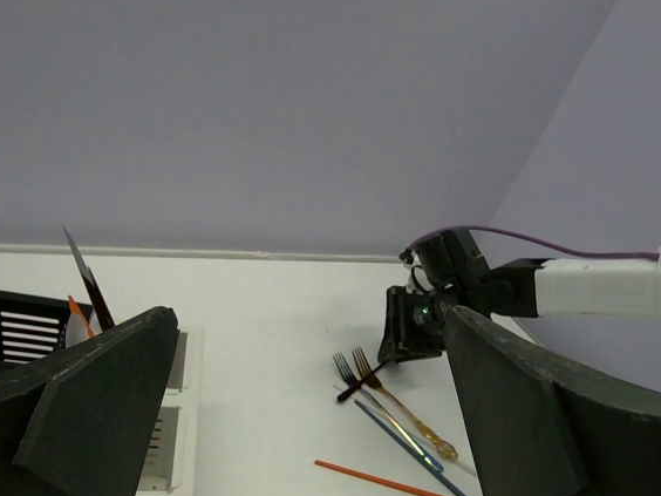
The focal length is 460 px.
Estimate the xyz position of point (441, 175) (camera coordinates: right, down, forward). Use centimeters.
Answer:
(22.9, -15.0, 95.5)

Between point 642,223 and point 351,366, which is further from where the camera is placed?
point 642,223

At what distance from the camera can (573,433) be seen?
0.233ft

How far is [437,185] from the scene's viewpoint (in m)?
0.971

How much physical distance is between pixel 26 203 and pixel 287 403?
1.595 ft

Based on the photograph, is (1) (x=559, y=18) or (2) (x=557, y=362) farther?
(1) (x=559, y=18)

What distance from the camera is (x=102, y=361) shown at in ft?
0.325

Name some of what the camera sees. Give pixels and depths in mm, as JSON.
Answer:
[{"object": "dark knife", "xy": [88, 279], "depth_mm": 405}]

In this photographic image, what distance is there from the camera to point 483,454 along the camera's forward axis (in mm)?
111

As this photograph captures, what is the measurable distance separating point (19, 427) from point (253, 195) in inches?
29.82

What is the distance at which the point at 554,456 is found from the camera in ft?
0.250

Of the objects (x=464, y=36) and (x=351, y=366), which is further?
(x=464, y=36)

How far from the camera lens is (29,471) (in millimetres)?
74

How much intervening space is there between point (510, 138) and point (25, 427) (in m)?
1.022

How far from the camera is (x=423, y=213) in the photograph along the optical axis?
1004 mm

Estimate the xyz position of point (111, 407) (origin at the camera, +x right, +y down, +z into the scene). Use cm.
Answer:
(-5.0, 3.7, 10.3)

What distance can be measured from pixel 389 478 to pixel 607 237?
0.628 m

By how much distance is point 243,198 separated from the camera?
81.0 centimetres
